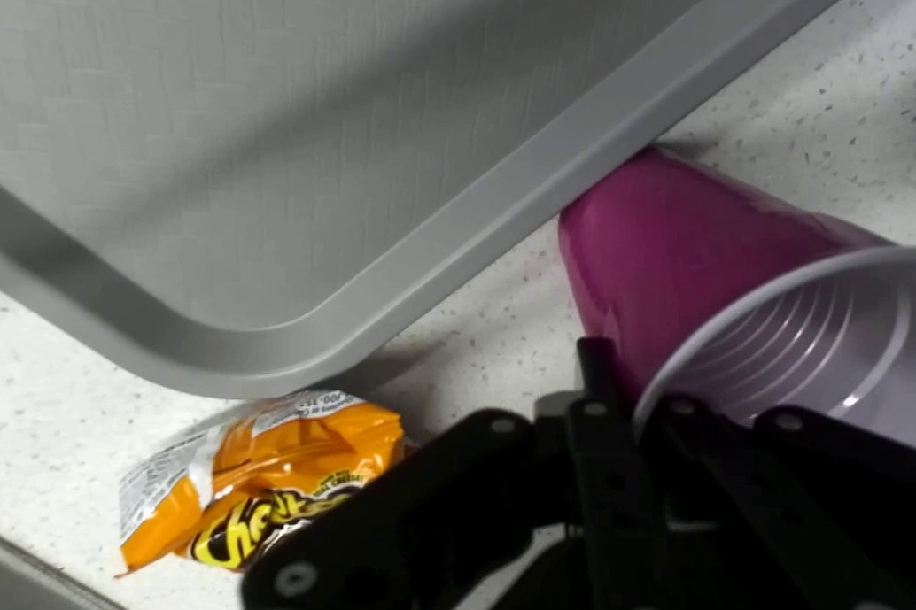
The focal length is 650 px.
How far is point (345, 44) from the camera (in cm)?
18.9
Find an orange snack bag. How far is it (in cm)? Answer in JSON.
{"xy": [259, 470], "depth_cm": 19.8}
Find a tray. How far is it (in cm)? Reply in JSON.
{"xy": [228, 175], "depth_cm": 20.3}
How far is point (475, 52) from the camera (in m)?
0.196
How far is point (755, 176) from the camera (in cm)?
24.0
